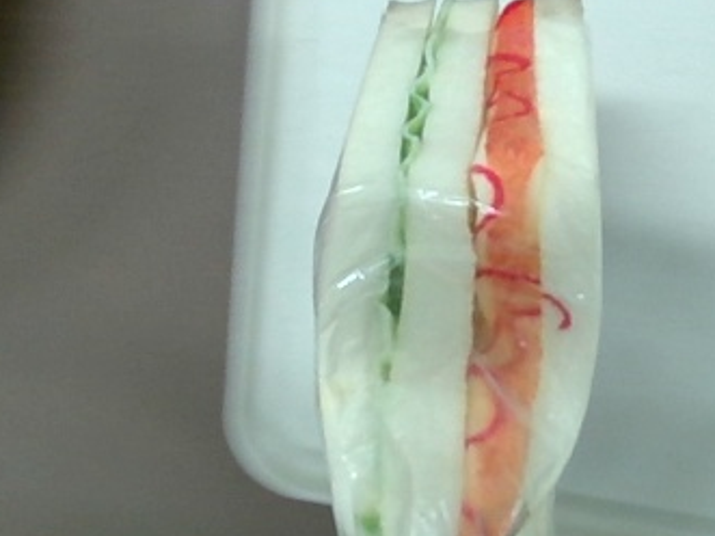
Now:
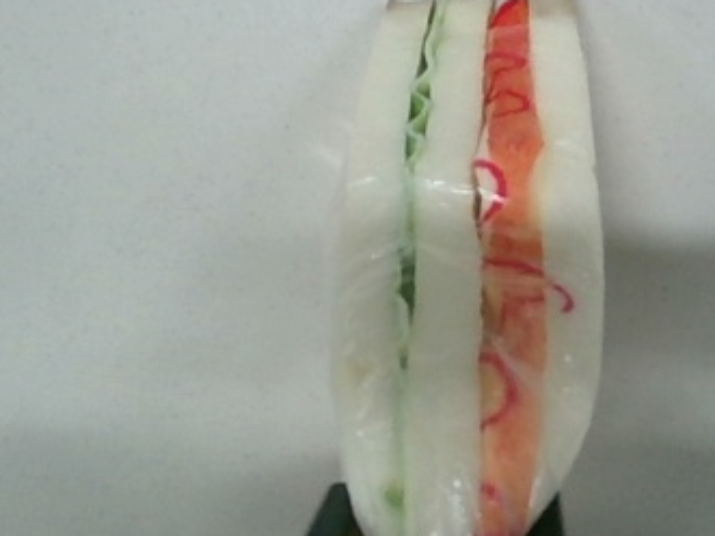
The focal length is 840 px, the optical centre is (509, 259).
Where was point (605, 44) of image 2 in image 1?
out of view
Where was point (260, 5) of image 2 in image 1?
[590, 57]
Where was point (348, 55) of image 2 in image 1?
[644, 97]
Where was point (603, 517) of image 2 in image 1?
out of view
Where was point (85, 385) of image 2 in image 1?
hidden
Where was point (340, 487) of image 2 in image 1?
on the gripper
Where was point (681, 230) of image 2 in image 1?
out of view
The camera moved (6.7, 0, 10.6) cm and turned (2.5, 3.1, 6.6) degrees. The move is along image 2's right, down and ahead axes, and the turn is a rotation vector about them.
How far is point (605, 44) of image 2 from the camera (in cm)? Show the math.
In image 1: out of view, so can't triangulate
Depth by eye ≈ 20.9 cm
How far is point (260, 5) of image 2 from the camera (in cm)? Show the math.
In image 1: (590, 57)
Lens distortion: small
Without the rotation = (590, 57) rotated by (-2.5, -3.1, -6.6) degrees = (523, 91)
Parallax in x = 523 - 260 = 263 px
Pixels from centre = 523 - 509 = 14 px
Depth = (focal length · move right - pixels from centre · move ahead) / parallax = (840 · 6.7 - 14 · 10.6) / 263 = (5628 - 148.4) / 263 = 5479.6 / 263 = 20.8 cm
